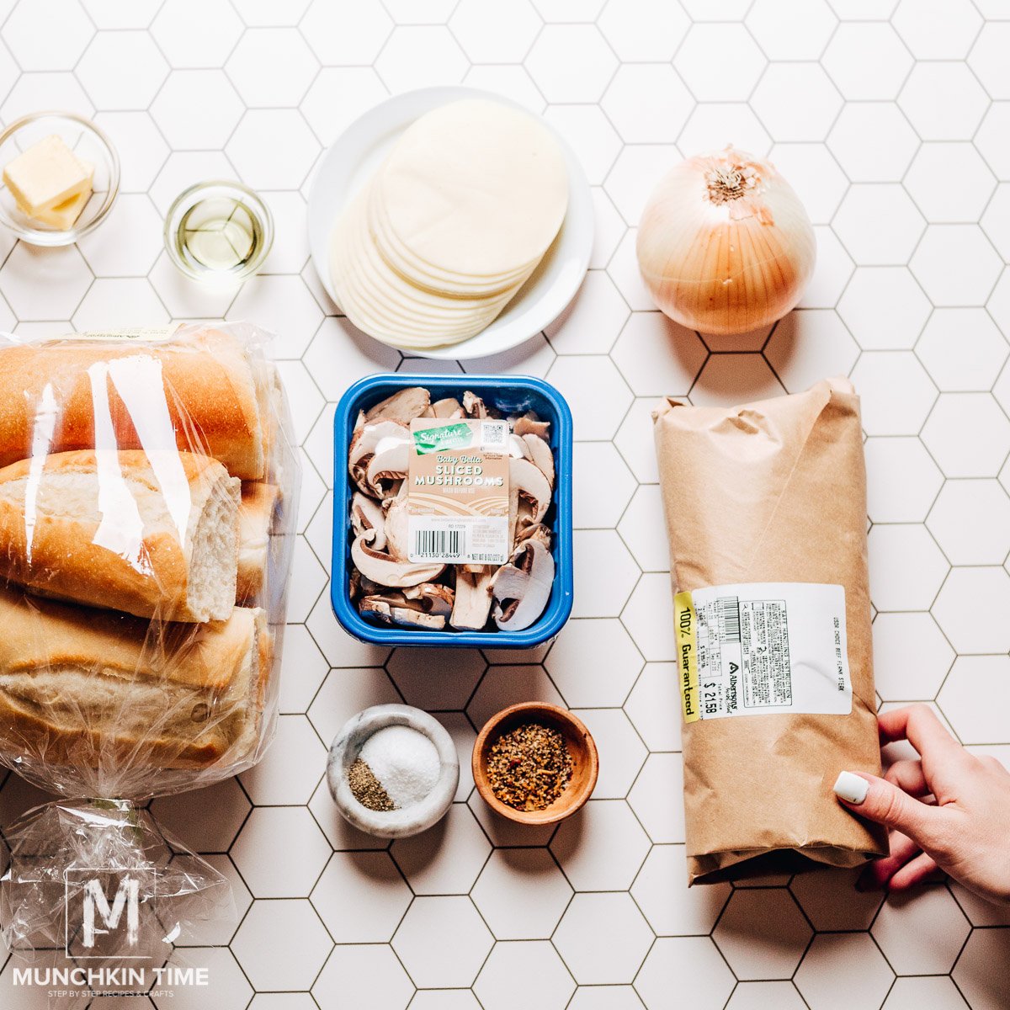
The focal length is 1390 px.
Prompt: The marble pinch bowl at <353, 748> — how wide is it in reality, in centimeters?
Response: 7.0

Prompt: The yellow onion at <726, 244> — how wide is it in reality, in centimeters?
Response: 9.4

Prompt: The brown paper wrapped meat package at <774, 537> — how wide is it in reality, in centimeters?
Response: 10.0

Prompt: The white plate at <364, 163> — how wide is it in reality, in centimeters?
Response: 15.9

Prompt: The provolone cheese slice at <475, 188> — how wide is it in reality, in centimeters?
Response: 9.8

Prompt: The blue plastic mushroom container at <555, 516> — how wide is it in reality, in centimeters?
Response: 12.4

